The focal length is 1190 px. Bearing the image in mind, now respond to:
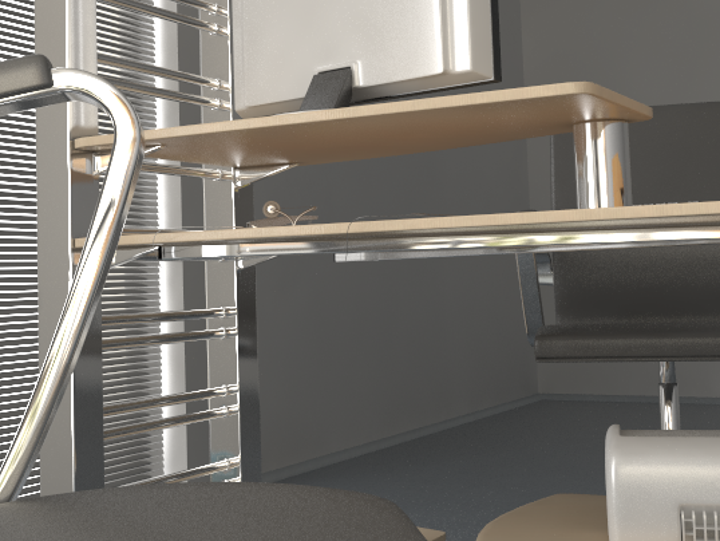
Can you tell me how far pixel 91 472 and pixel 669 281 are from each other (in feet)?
4.75

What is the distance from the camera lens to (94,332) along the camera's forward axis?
1905mm

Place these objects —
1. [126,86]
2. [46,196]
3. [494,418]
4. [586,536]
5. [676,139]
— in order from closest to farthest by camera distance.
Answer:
[586,536]
[46,196]
[126,86]
[676,139]
[494,418]

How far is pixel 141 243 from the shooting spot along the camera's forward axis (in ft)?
5.85

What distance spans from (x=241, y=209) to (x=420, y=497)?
1578 millimetres

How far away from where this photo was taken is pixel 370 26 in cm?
180

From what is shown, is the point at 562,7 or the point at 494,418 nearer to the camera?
the point at 494,418

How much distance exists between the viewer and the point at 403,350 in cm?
489

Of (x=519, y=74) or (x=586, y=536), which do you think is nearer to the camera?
(x=586, y=536)

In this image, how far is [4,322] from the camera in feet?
9.81

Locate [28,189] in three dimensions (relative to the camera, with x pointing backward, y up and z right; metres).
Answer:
(-3.07, 0.21, -0.87)

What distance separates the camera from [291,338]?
4.11 metres

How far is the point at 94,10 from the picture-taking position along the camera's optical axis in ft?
6.30

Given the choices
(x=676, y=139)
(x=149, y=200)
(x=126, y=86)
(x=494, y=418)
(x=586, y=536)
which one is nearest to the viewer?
(x=586, y=536)

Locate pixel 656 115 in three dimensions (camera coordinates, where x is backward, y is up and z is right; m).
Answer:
(-2.86, 0.37, 0.71)

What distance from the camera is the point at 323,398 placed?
429 cm

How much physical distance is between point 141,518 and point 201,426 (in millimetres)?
3124

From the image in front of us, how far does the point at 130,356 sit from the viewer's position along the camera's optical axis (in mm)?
3447

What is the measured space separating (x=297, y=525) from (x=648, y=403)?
5632 mm

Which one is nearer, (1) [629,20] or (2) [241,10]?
(2) [241,10]

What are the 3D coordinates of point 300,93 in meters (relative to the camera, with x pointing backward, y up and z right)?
(-1.89, 0.28, -0.10)

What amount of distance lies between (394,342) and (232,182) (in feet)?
8.56

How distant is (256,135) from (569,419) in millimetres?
3874
